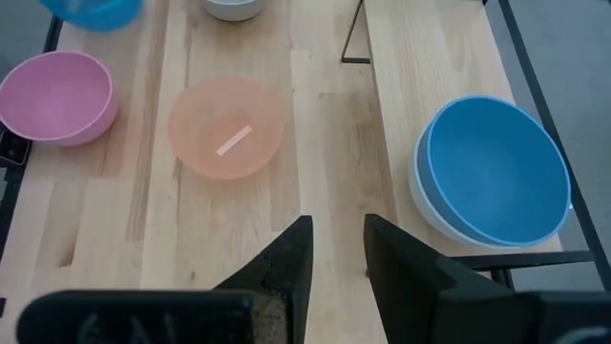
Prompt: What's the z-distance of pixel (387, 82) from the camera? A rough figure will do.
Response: 42 centimetres

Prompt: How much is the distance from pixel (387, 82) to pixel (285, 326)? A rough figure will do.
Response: 41 centimetres

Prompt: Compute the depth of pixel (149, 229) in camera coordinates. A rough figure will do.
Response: 46 centimetres

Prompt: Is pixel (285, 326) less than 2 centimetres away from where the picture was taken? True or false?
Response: false

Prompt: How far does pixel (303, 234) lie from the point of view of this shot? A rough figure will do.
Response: 9 centimetres

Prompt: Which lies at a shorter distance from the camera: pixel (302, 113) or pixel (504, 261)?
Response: pixel (504, 261)

